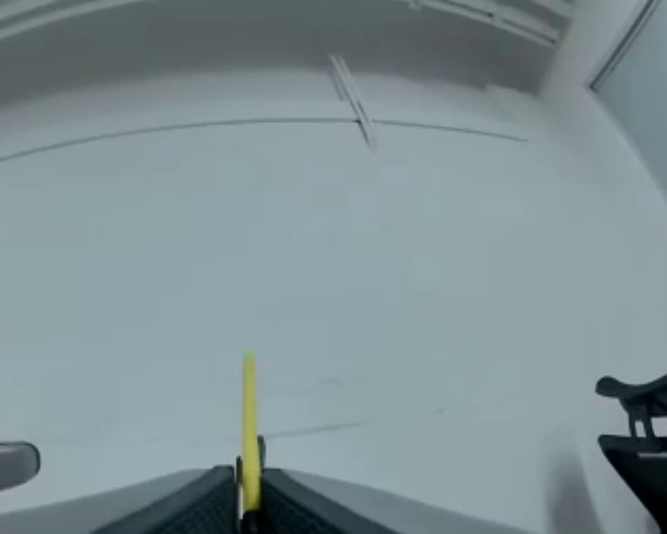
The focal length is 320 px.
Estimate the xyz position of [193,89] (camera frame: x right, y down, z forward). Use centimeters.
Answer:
(-53.2, -75.1, 116.7)

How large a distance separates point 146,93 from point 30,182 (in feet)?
1.938

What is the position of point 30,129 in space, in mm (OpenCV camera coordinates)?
(-1186, -639, 914)

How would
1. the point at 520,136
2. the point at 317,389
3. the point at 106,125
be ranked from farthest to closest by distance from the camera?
the point at 520,136
the point at 106,125
the point at 317,389

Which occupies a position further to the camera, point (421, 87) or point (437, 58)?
point (437, 58)

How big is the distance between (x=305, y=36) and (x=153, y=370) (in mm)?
1761

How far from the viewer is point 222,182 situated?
95.7cm

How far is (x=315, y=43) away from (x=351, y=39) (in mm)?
233

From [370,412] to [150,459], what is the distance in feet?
1.741

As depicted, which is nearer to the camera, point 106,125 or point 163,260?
point 163,260

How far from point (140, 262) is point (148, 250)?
0.149 feet

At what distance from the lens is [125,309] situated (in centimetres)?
70.0

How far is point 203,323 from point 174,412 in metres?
0.231

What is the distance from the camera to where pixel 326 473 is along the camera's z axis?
63.1 cm

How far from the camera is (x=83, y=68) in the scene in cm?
114.9

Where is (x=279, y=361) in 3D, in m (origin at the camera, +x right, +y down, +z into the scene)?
(-0.124, 0.227, 0.733)

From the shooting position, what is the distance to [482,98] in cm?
160.8

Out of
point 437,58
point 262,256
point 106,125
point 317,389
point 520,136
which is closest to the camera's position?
point 317,389

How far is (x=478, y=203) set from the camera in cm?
115.0

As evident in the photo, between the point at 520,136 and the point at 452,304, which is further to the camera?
the point at 520,136

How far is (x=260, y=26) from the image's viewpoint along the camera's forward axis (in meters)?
1.545

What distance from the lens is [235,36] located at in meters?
1.450

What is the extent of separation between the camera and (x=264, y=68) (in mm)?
1335
